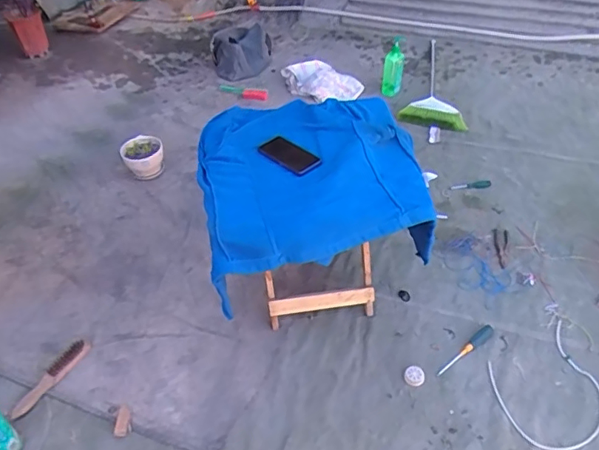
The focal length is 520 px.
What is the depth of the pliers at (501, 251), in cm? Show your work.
Edge pixels: (504, 230), (504, 269)
Real size across the line of sight ≈ 11.9 cm
Size in pixels = 269 - 230 = 39 px
Depth = focal length × real size / size in pixels = 520 × 11.9 / 39 = 158.7 cm
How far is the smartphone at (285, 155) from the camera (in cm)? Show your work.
Edge pixels: (265, 142), (312, 168)
Real size across the line of sight ≈ 12.9 cm
Size in pixels = √((312 - 265)² + (168 - 142)²) = 54 px
Depth = focal length × real size / size in pixels = 520 × 12.9 / 54 = 124.2 cm
